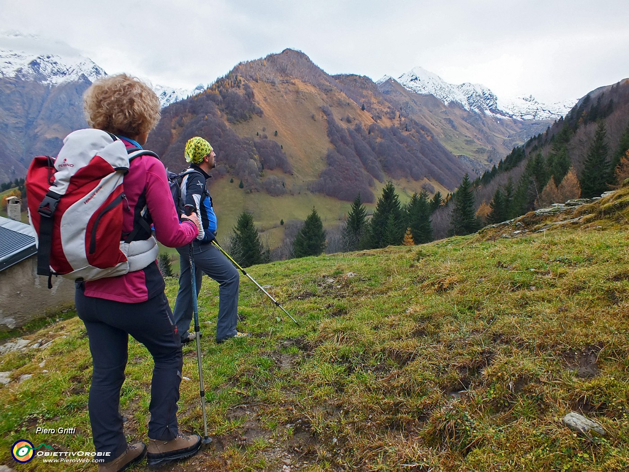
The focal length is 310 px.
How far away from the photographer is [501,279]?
5.43m

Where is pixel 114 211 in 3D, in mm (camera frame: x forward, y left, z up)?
(2383, 1555, 191)

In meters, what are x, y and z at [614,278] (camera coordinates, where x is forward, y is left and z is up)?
(4.46, -4.38, -0.63)

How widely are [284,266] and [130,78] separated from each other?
12317 mm

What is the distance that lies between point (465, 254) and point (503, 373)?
5316mm

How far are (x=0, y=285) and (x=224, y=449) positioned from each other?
601 inches

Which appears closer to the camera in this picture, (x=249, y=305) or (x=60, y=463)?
(x=60, y=463)

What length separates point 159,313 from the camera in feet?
9.22

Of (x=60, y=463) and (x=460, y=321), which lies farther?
(x=460, y=321)

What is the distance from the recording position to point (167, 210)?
2768 mm

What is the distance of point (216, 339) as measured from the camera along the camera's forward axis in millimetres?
5754

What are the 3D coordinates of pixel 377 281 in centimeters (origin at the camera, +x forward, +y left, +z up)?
(785, -161, -116)

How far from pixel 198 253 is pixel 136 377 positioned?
84.5 inches

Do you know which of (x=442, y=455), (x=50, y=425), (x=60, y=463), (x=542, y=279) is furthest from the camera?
(x=542, y=279)

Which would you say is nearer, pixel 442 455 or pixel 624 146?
pixel 442 455

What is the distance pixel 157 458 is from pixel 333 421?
1798mm

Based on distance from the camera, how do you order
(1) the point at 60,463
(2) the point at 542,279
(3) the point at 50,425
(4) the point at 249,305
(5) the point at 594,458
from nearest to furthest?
(5) the point at 594,458 < (1) the point at 60,463 < (3) the point at 50,425 < (2) the point at 542,279 < (4) the point at 249,305

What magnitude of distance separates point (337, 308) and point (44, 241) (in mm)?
5291

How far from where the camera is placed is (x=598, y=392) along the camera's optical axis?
275cm

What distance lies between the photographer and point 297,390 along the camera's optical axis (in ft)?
13.3

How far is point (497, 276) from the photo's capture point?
18.2ft

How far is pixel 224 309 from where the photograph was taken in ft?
18.6

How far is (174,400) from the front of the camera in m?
3.05
